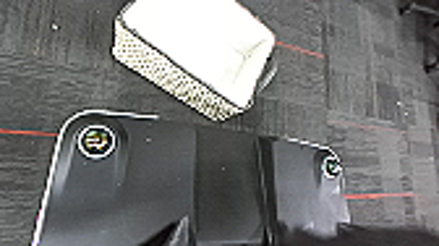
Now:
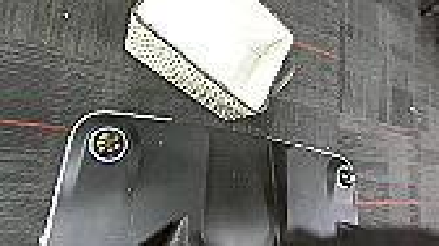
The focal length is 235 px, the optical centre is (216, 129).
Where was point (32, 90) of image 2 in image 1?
[24, 99]
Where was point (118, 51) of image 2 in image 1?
[107, 58]
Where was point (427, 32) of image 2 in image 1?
[406, 29]
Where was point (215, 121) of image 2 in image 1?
[204, 121]
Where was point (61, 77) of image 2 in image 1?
[52, 85]
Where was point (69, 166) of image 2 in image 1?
[58, 165]
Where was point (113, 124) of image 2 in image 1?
[100, 121]
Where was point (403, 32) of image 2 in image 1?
[384, 30]
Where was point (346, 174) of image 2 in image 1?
[332, 164]
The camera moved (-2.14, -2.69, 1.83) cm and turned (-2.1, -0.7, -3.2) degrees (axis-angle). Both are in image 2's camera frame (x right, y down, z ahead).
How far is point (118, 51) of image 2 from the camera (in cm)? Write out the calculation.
Same point in image 1: (107, 58)
Lens distortion: small
With the camera's turn undone = (107, 58) rotated by (2.1, 0.7, 3.2) degrees = (114, 43)
Parallax in y = 43 - 51 = -8 px, too small to triangulate
Depth ~ 64.6 cm
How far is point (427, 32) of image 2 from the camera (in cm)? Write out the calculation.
Same point in image 1: (406, 29)
Lens distortion: small
With the camera's turn undone = (406, 29) rotated by (2.1, 0.7, 3.2) degrees = (420, 29)
Parallax in x = 420 - 427 = -7 px, too small to triangulate
Depth ~ 141.1 cm
